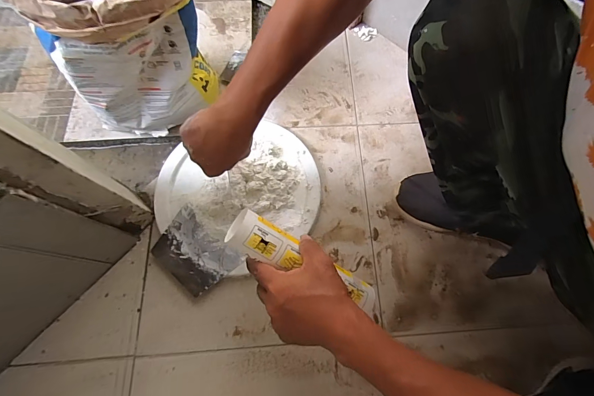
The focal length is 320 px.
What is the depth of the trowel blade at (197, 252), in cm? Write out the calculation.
Opposite edges: (173, 218), (231, 273)
Physical span ≈ 13.7 cm
Span in pixels = √((231 − 173)² + (273 − 218)²) = 80 px
Depth = focal length × physical span / span in pixels = 320 × 13.7 / 80 = 54.8 cm
